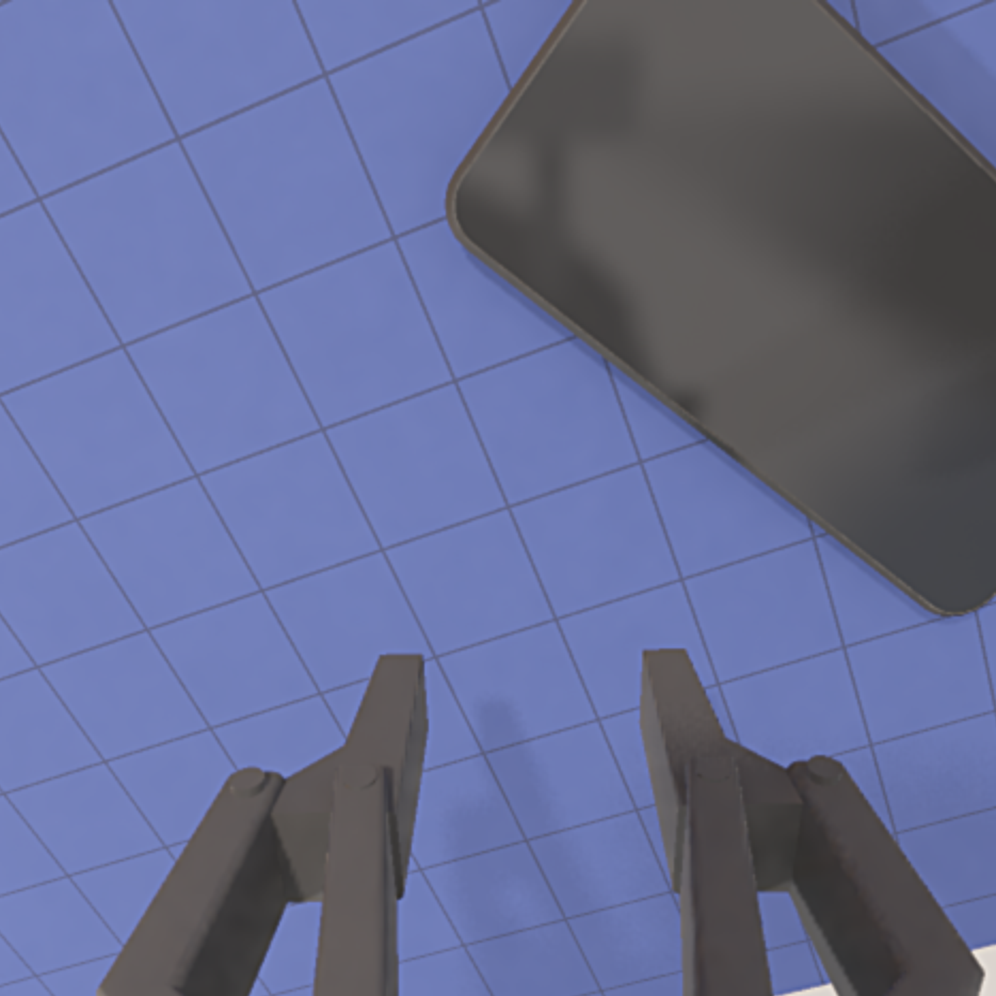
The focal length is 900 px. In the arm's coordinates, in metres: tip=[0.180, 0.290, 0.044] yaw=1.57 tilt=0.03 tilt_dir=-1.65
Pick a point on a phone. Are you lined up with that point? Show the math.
Phone: at (822, 282)
Going straight down, the gripper lands at: (536, 562)
Offset right in the picture ~ 0.054 m
Offset up in the picture ~ 0.063 m
Picture right, in the arm's axes = (cos(yaw), sin(yaw)) = (cos(1.57), sin(1.57)) = (0.001, 1.000)
Picture up, in the arm's axes = (-sin(yaw), cos(yaw)) = (-1.000, 0.001)
Move = offset right * picture right + offset up * picture up = 0.054 * (0.001, 1.000) + 0.063 * (-1.000, 0.001) = (-0.063, 0.054) m
Goal = tip + move = (0.180, 0.290) + (-0.063, 0.054) = (0.117, 0.344) m
Length of the move = sqrt((-0.063)**2 + 0.054**2) = 0.083 m
Lined up (within 0.02 m)? 0.083 >= 0.02, so no
